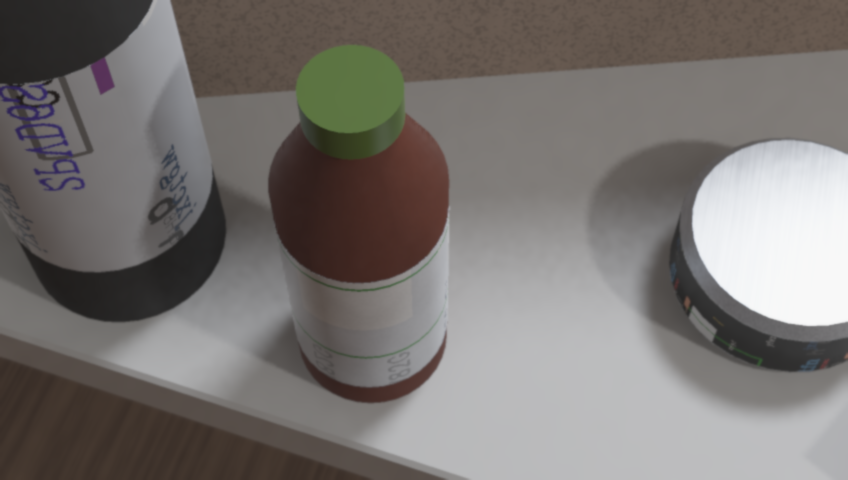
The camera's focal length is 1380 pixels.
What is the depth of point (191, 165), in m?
0.47
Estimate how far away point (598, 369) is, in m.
0.51
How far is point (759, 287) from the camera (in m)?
0.48
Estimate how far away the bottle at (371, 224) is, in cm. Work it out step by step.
True size: about 5.4 cm
Opposite edges: (274, 224), (448, 224)
Apparent size = 448 - 274 = 174 px
Distance = focal length * true size / apparent size = 1380 * 5.4 / 174 = 42.8 cm
